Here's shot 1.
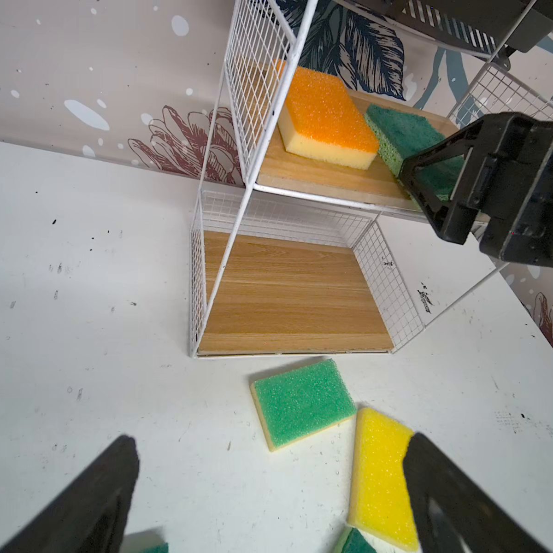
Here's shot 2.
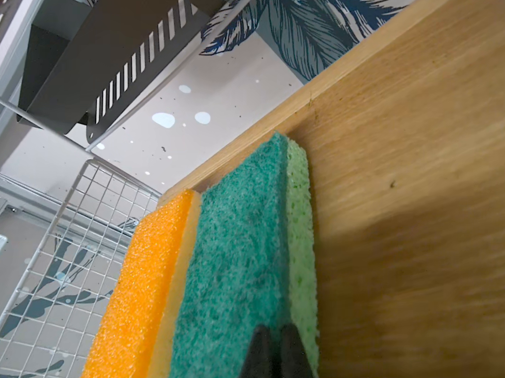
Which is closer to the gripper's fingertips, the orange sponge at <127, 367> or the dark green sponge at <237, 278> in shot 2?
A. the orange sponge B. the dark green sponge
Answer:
B. the dark green sponge
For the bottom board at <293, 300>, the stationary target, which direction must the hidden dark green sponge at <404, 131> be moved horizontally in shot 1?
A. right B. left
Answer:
B. left
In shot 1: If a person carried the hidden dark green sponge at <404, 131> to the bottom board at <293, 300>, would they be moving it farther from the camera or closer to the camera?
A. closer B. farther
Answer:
B. farther
